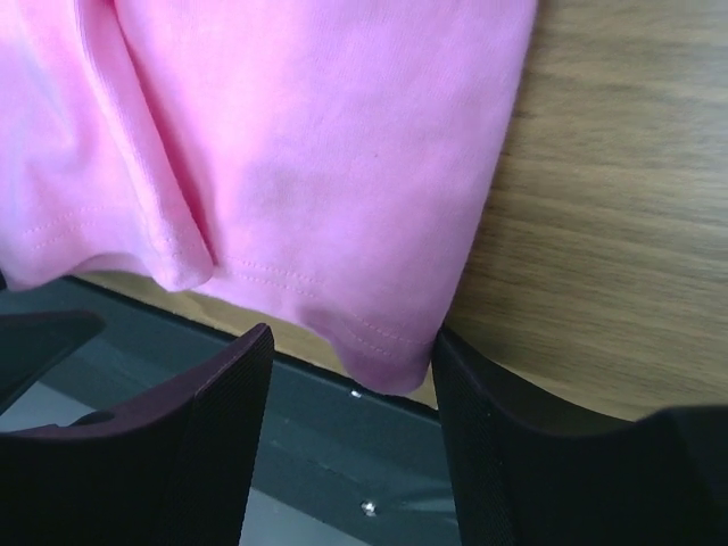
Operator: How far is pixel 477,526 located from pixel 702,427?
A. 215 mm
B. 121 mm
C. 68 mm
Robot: C.
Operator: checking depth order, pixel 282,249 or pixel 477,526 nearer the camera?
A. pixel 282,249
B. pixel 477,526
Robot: B.
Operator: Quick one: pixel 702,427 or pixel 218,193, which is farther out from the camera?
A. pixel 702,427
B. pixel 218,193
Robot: B.
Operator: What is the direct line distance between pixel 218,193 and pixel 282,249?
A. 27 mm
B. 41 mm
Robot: A.
